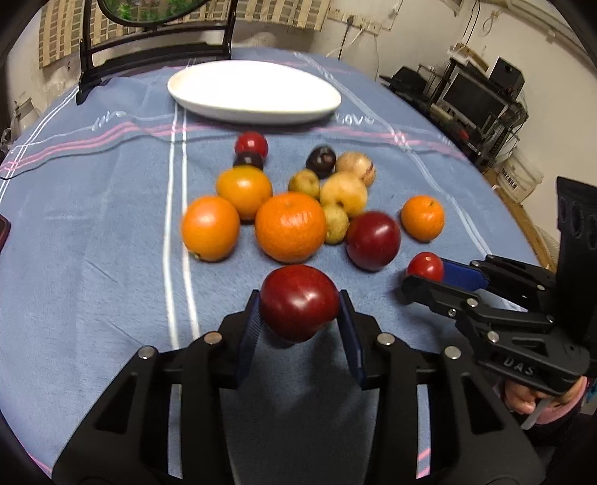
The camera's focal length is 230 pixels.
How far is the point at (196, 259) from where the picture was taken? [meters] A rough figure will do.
0.13
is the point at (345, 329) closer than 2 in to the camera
no
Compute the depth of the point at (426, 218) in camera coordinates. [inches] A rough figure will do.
7
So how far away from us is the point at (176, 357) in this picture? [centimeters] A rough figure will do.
7
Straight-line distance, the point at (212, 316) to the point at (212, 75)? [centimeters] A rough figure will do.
38
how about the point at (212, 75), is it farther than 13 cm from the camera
yes
